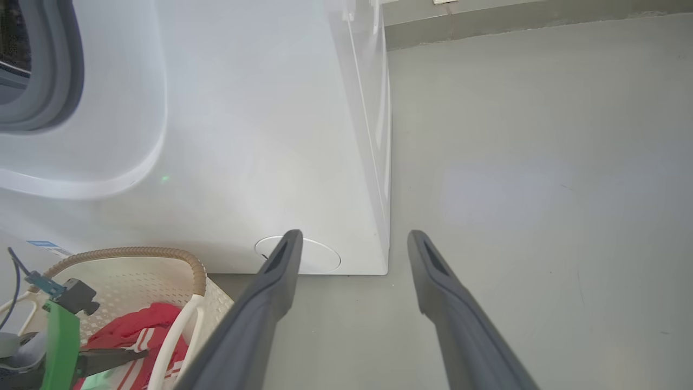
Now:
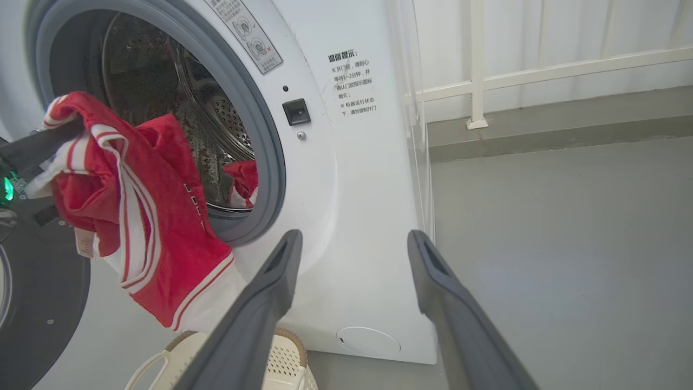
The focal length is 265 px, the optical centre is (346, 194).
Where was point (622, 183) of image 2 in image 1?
[607, 63]
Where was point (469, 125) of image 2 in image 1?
[435, 1]
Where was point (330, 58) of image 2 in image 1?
out of view
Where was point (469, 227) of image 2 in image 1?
[431, 118]
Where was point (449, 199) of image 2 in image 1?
[409, 89]
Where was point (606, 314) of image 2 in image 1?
[587, 204]
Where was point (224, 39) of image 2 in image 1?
out of view
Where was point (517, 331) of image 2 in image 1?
[484, 229]
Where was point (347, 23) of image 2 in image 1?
out of view
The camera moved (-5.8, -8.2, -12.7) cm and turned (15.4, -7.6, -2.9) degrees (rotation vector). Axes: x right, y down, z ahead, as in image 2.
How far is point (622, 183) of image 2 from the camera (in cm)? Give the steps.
Same point in image 1: (607, 63)
Lens distortion: too large to triangulate
Depth ≈ 63.0 cm
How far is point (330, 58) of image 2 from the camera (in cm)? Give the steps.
Same point in image 1: out of view, so can't triangulate
Depth ≈ 18.6 cm
